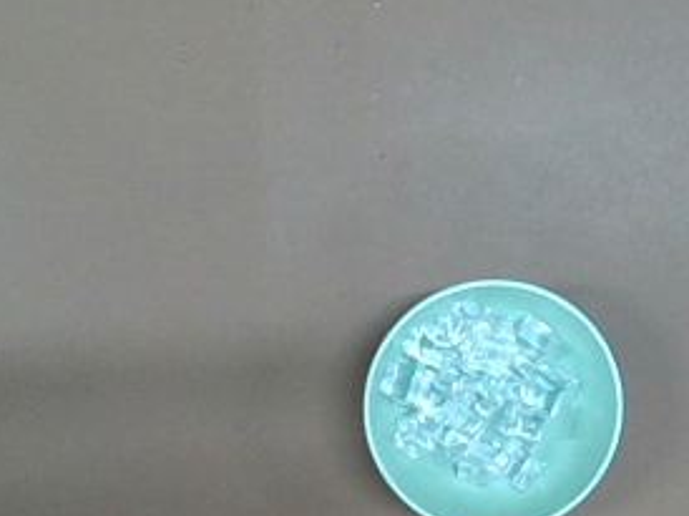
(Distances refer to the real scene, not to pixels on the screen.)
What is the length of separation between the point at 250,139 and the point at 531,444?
0.23 metres

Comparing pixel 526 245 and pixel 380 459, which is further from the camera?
pixel 526 245

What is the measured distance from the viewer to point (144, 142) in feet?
1.85

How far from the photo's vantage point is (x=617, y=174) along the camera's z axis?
54.0 centimetres

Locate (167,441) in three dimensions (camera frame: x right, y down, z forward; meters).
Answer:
(-0.102, 0.107, 0.565)

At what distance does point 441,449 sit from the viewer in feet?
1.72

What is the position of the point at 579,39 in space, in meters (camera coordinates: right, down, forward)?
(0.129, -0.118, 0.540)

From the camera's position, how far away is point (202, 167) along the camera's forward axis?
0.56m

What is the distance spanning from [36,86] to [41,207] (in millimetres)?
65

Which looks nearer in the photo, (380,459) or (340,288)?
(380,459)

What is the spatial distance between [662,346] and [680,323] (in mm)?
16

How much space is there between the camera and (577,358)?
518 mm

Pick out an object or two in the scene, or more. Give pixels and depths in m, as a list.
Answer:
- pale green bowl (607,446): 0.492 m

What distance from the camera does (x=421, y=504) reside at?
507 millimetres

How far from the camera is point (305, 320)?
557 mm

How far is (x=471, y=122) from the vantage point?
0.55m

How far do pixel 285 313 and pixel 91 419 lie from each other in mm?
129
